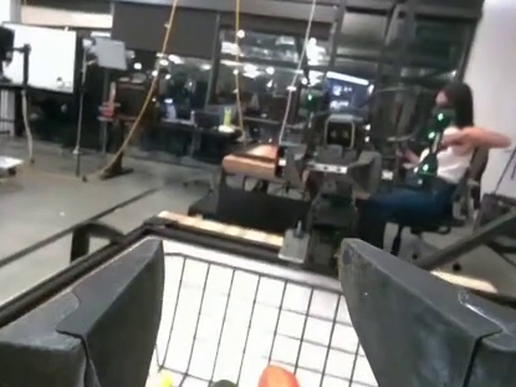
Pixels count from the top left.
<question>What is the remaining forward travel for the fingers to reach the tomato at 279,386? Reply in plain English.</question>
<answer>Measured along the approach axis, the fingertips are short of the tomato at 279,386 by 8.1 inches.</answer>
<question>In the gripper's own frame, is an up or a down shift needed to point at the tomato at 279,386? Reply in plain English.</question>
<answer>To aim directly at the tomato at 279,386, the end effector must shift, in its own frame, down.</answer>
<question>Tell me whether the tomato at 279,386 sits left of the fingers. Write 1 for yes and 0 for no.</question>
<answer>0</answer>
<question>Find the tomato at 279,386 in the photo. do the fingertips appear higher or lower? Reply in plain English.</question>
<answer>In the photo, the fingertips appear higher than the tomato at 279,386.</answer>
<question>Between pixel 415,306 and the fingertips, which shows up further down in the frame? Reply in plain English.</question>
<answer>Pixel 415,306 is further down in the frame.</answer>
